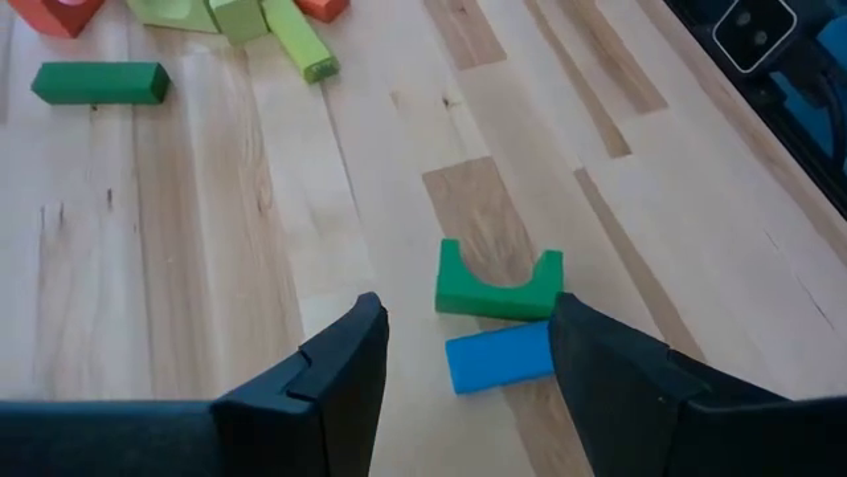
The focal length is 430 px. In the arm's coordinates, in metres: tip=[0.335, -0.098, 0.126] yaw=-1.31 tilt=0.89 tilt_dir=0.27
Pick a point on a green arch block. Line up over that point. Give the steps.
Green arch block: pixel (498, 301)
Spot straight below the gripper: (454, 402)
Offset right in the image ≈ 0.021 m
Offset up in the image ≈ 0.039 m
Image right, in the arm's axes = (cos(yaw), sin(yaw)) = (cos(-1.31), sin(-1.31)) = (0.258, -0.966)
Image up, in the arm's axes = (-sin(yaw), cos(yaw)) = (0.966, 0.258)
Move = offset right × image right + offset up × image up = 0.021 × (0.258, -0.966) + 0.039 × (0.966, 0.258) = (0.043, -0.010) m
Target = tip + move = (0.335, -0.098) + (0.043, -0.010) = (0.378, -0.108) m
Distance to move = √(0.043² + (-0.010)²) = 0.044 m
Already lined up (within 0.02 m)? 0.044 ≥ 0.02, so no
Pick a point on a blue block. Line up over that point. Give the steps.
Blue block: pixel (495, 358)
Spot straight below the gripper: (454, 402)
Offset right in the image ≈ 0.020 m
Offset up in the image ≈ 0.016 m
Image right, in the arm's axes = (cos(yaw), sin(yaw)) = (cos(-1.31), sin(-1.31)) = (0.258, -0.966)
Image up, in the arm's axes = (-sin(yaw), cos(yaw)) = (0.966, 0.258)
Move = offset right × image right + offset up × image up = 0.020 × (0.258, -0.966) + 0.016 × (0.966, 0.258) = (0.021, -0.015) m
Target = tip + move = (0.335, -0.098) + (0.021, -0.015) = (0.356, -0.113) m
Distance to move = √(0.021² + (-0.015)²) = 0.026 m
Already lined up (within 0.02 m)? 0.026 ≥ 0.02, so no
